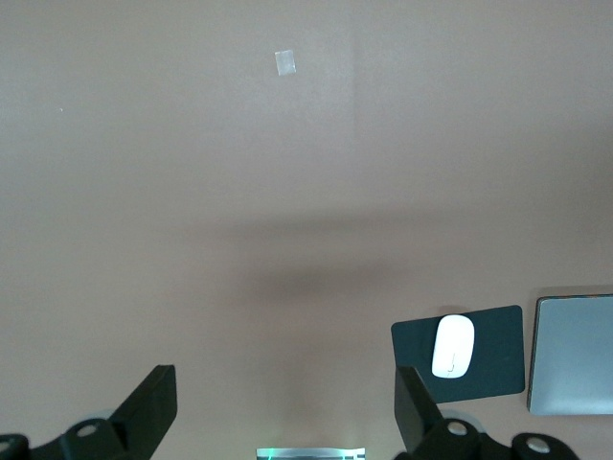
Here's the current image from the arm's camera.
1. Should the camera pan right to bring the white mouse to the centre of the shot?
yes
2. Listing the shut silver laptop and the white mouse by position from left to right, someone accidentally reversed the order. Which ended up first, the shut silver laptop or the white mouse?
the shut silver laptop
3. For a narrow frame that holds only half the photo, left or right, which half should go in so the shut silver laptop is excluded?
left
